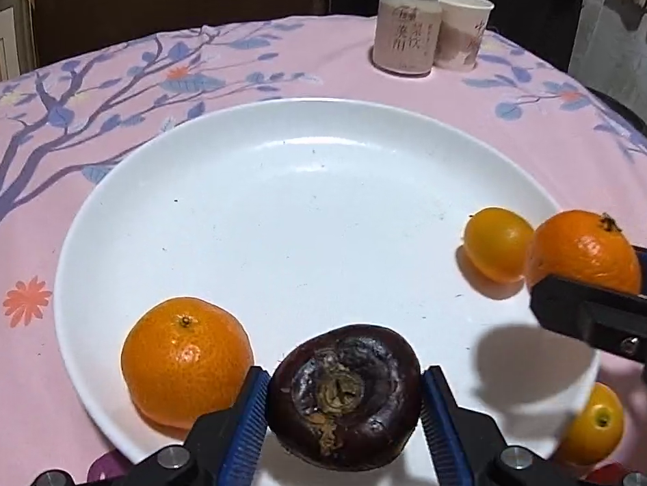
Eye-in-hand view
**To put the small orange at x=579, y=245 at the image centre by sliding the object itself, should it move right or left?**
left

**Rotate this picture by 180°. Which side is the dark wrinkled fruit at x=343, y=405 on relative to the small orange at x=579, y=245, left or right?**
right

